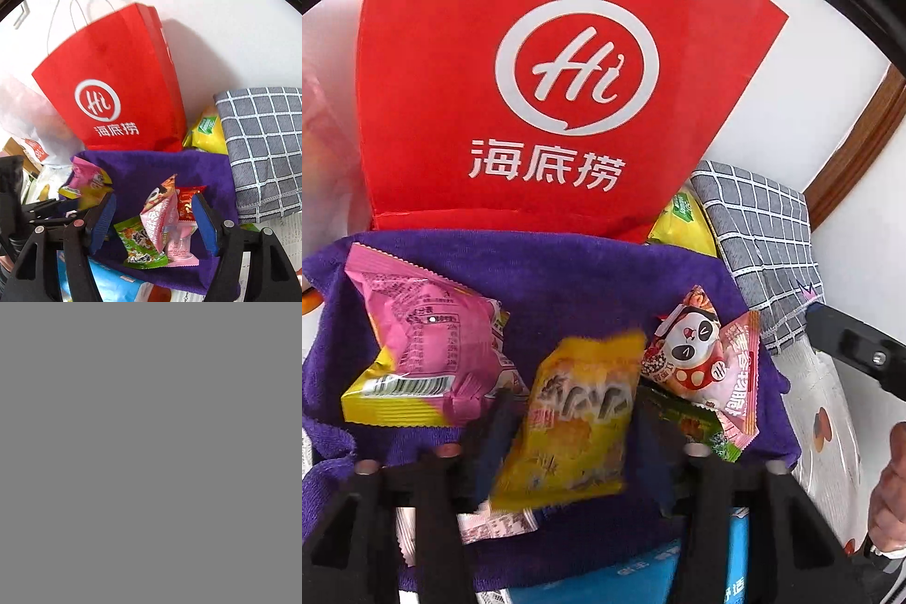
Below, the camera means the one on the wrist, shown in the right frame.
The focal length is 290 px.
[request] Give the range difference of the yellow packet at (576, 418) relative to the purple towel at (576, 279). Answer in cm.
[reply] -12.3 centimetres.
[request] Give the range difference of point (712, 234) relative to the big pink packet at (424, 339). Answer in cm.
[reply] 19.5 centimetres.
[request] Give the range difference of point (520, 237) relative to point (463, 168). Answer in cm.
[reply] 5.1 centimetres.
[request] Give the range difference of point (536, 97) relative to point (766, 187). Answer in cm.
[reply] -23.2 centimetres.
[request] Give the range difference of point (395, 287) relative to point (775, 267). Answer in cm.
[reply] -23.6 centimetres.
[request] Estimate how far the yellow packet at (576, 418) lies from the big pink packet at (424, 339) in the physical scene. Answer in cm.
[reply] 6.6 centimetres.
